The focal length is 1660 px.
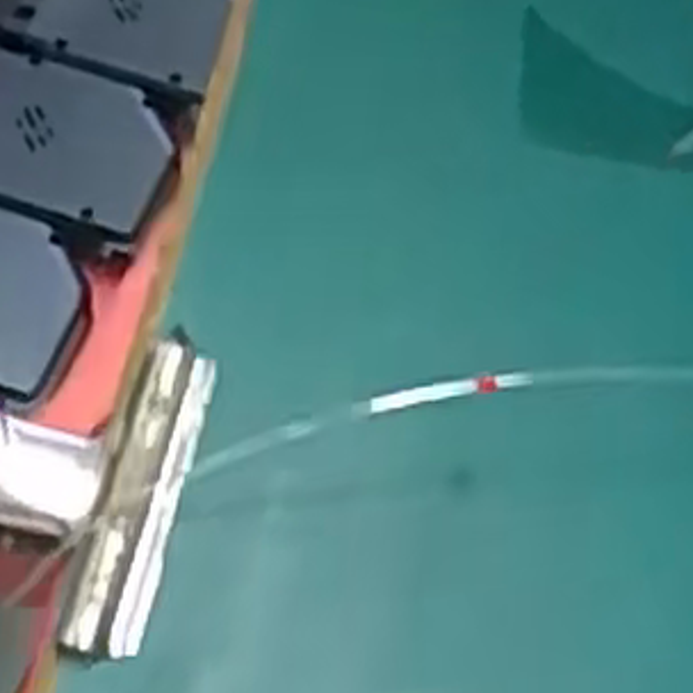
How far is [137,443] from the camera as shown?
25.4 cm

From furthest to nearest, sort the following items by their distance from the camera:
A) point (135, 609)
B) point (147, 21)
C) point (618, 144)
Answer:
point (147, 21)
point (618, 144)
point (135, 609)

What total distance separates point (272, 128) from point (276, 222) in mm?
20

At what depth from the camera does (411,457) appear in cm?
25.1

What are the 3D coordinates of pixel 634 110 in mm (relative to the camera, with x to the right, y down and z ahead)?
(53, -43, 303)

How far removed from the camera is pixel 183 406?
25.9 centimetres

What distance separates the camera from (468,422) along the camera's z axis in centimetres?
25.0

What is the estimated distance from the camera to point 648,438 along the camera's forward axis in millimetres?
257

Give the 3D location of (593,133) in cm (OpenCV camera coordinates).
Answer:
(4.5, -3.9, 29.9)

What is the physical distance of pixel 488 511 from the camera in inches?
10.24

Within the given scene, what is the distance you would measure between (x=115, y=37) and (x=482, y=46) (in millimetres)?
256

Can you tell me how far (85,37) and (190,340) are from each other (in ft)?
0.99

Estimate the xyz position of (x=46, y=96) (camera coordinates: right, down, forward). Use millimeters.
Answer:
(-95, -79, 528)

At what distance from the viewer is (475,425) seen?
0.25m

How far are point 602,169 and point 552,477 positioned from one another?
0.213 feet

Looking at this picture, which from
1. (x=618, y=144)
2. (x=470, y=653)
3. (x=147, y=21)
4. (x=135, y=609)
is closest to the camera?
(x=135, y=609)

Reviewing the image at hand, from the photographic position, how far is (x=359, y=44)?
12.14 inches

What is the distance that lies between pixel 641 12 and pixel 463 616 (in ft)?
0.41

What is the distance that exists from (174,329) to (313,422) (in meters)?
0.03

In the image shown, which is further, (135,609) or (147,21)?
(147,21)

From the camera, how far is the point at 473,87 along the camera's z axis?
304mm

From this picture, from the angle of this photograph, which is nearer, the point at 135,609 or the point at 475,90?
the point at 135,609

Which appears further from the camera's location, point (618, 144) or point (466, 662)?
point (618, 144)
